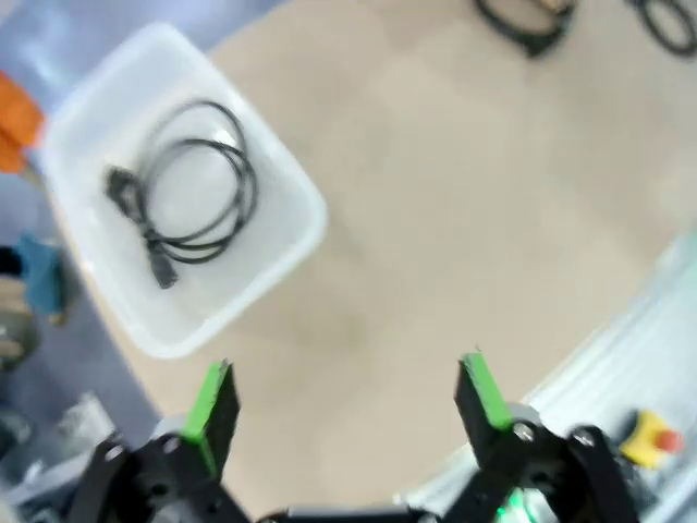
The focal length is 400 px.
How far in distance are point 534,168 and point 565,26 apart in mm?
255

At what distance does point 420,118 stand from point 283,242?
0.22 metres

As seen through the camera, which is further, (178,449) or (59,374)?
(59,374)

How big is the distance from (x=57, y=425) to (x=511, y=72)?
202.7 cm

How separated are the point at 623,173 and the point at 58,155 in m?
0.70

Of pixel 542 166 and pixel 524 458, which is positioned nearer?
pixel 524 458

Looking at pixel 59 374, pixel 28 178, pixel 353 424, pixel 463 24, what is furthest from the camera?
pixel 59 374

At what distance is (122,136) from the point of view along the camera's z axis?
44.1 centimetres

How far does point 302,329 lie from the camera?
0.42 m

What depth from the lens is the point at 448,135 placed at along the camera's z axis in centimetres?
43.3

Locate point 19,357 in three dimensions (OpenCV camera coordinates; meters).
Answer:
(-1.576, 0.429, 1.388)

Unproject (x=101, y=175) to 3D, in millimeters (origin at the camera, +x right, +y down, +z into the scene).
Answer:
(-319, -120, 435)

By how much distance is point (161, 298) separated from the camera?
0.41 metres

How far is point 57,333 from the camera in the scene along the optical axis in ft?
4.53

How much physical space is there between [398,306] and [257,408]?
0.19 meters

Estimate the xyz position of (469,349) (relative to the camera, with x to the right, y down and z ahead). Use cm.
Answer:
(13.3, 8.8, 41.0)

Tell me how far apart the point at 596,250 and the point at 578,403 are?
0.28 meters

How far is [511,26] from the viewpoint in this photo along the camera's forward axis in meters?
0.44

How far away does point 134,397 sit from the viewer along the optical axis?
52.64 inches

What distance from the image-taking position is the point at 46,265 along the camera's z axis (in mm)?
1310

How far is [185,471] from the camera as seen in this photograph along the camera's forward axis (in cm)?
8.1

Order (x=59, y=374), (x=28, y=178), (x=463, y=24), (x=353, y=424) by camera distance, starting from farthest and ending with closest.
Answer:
(x=59, y=374) > (x=28, y=178) > (x=463, y=24) > (x=353, y=424)

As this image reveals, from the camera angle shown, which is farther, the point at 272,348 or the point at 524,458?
the point at 272,348
